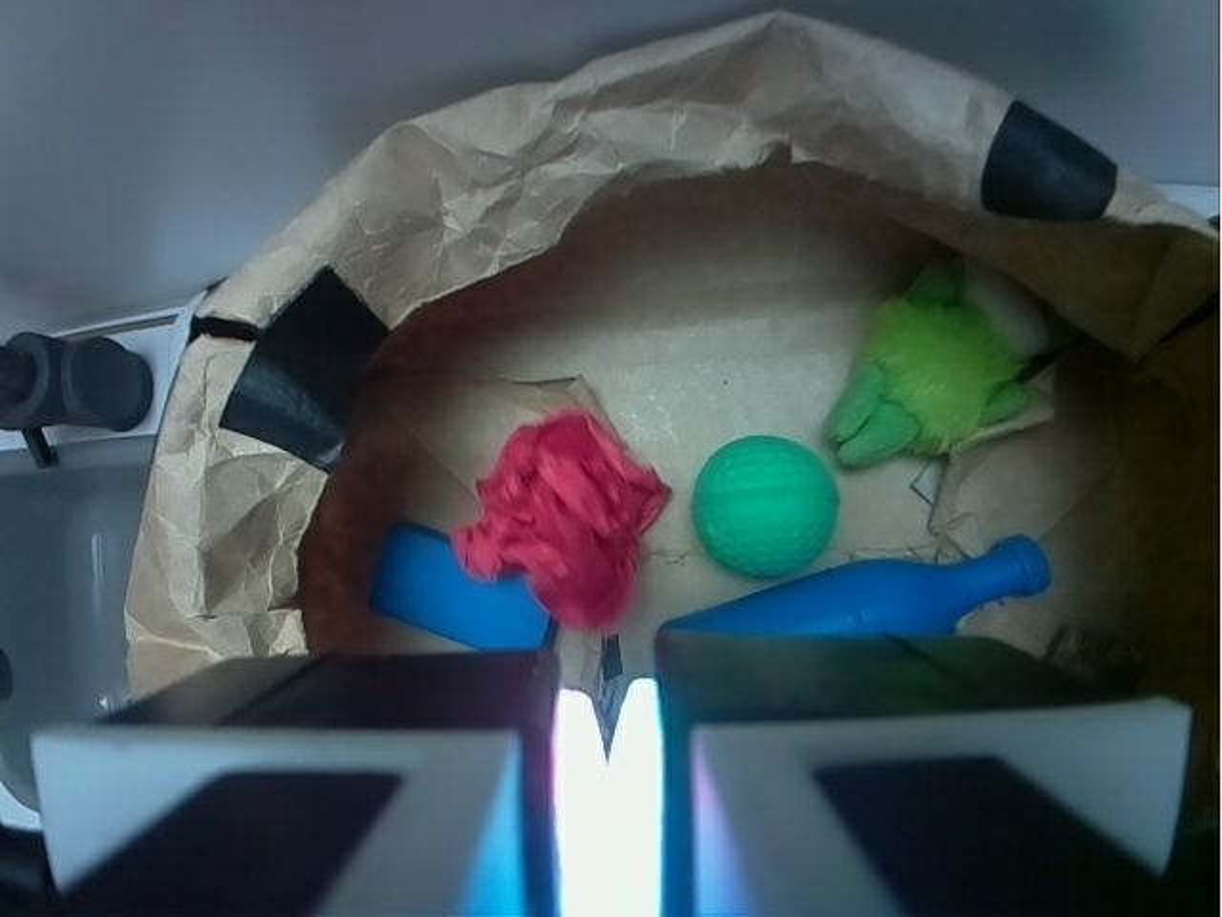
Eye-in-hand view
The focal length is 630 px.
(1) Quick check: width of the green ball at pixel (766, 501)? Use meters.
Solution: Probably around 0.038 meters.
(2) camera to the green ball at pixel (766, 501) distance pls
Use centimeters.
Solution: Maybe 16.4 centimeters.
